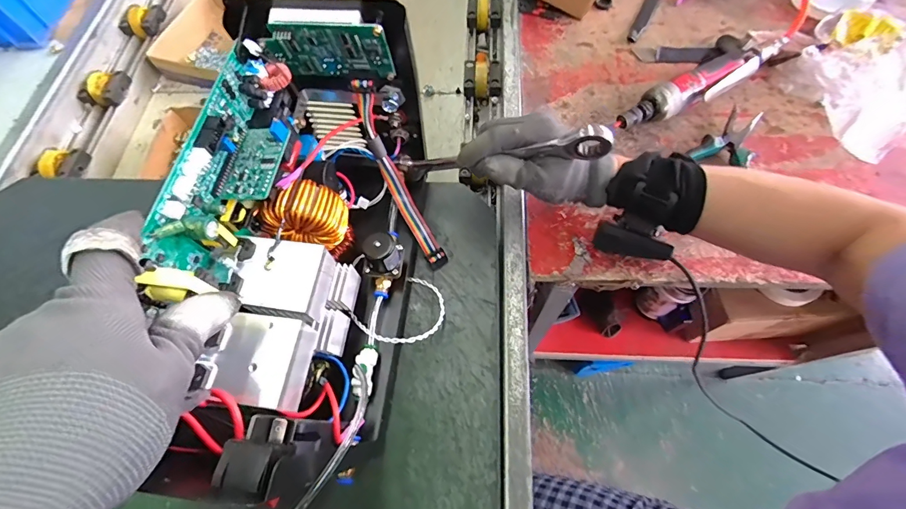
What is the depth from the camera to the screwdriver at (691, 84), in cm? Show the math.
Opposite edges: (617, 116), (789, 38)
Actual size across the line of sight ≈ 22.8 cm
Size in pixels = √((789 - 617)² + (116 - 38)²) = 189 px
Focal length ≈ 400 px
Depth = focal length × actual size / size in pixels = 400 × 22.8 / 189 = 48.3 cm
